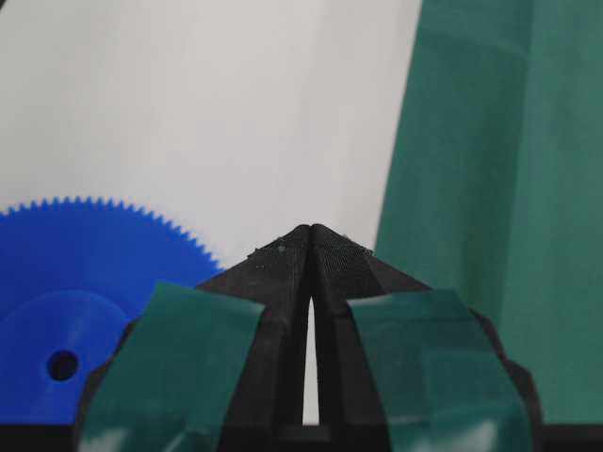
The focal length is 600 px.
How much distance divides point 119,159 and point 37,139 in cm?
3.7

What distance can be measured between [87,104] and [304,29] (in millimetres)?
124

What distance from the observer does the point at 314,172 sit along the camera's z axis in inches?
11.52

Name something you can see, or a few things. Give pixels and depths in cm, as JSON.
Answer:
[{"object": "large gear", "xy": [84, 282], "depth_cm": 23.6}]

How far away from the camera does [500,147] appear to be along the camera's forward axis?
1.052 feet

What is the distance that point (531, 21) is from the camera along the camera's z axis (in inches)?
14.30

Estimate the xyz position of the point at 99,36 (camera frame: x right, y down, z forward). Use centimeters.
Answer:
(-9.6, -9.3, 29.9)

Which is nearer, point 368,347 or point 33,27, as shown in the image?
point 368,347

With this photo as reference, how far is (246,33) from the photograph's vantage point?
1.044 ft

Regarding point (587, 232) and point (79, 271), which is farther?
point (587, 232)

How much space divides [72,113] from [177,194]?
6.4 cm

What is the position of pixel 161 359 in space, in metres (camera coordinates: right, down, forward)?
(-0.015, 0.016, 0.072)

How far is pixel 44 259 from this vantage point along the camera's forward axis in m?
0.234

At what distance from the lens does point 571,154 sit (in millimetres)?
328

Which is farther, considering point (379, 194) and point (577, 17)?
point (577, 17)

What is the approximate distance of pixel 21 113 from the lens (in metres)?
0.274

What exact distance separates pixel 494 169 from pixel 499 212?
0.025m

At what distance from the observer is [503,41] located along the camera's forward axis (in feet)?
1.156
